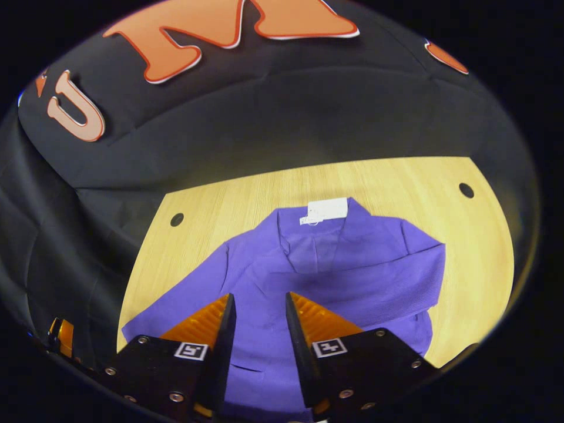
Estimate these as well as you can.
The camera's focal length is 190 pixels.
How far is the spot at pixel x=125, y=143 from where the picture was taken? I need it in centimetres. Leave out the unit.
32.1

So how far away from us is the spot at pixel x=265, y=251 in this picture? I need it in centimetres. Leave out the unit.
36.8

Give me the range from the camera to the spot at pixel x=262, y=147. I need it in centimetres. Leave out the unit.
41.9

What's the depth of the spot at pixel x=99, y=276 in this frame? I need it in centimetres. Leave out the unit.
56.6

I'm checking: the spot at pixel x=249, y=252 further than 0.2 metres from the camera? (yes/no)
yes

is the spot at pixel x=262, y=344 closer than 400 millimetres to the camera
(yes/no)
yes

